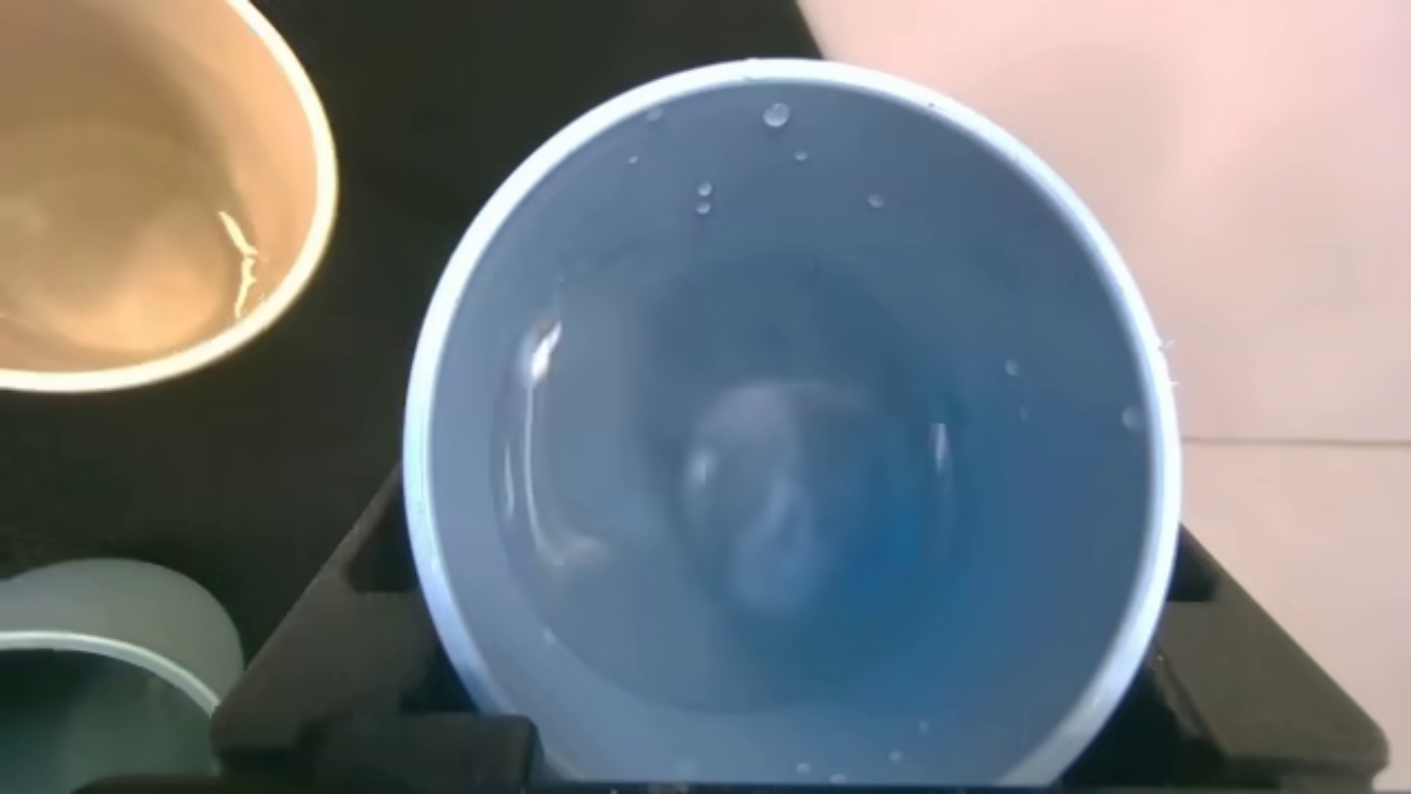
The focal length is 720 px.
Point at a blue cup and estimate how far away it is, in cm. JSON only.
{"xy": [790, 451], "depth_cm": 12.5}
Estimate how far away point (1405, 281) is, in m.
0.28
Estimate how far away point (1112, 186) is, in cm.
32.8
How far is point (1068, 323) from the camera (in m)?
0.09
